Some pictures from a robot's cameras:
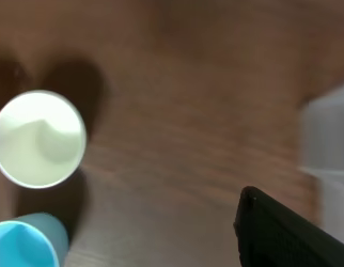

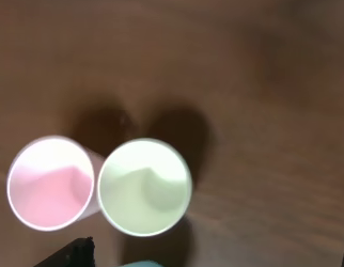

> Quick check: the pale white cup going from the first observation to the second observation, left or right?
right
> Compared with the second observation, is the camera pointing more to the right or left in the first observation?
right
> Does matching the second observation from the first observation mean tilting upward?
yes
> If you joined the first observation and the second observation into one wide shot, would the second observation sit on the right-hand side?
no
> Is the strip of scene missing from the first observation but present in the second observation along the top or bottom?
top
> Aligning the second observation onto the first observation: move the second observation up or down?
up
